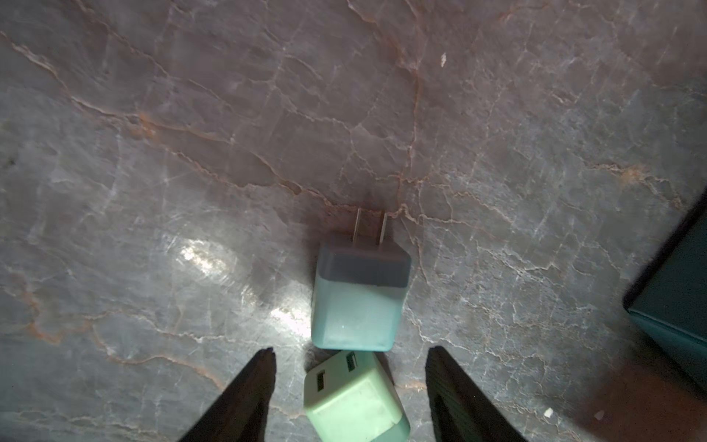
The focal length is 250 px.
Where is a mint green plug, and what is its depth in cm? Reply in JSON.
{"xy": [356, 398], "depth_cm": 11.9}
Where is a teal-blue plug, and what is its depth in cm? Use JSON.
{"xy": [358, 299], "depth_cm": 10.9}
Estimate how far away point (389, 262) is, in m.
0.110
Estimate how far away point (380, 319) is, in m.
0.114
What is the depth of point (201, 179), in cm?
11.5
